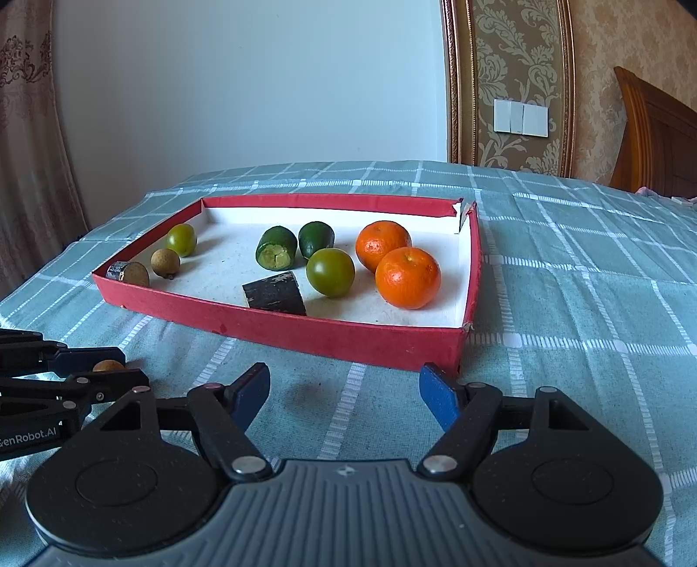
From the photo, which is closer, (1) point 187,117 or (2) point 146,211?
(2) point 146,211

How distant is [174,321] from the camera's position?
8.81 inches

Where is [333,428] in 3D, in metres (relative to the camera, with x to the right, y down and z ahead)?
(-0.006, 0.068, 0.150)

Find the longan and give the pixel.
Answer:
(108, 366)

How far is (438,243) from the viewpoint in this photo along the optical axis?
29.7 cm

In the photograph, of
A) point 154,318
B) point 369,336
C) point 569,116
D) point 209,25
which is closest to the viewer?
point 369,336

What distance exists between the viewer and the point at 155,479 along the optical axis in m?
0.046

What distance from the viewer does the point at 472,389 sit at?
0.297 ft

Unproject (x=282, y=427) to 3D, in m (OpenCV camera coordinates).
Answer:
(-0.032, 0.069, 0.152)

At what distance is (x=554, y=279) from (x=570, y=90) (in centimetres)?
82.5

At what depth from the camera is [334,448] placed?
141mm

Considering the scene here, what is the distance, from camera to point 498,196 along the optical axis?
415 millimetres

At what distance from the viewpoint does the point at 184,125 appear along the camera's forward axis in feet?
2.597

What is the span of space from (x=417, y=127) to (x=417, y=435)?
2.800 feet

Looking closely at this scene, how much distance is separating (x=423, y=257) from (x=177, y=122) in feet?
3.036

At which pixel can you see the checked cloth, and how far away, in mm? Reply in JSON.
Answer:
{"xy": [588, 331], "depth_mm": 182}

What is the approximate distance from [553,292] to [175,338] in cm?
29.2

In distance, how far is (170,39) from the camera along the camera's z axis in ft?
2.086
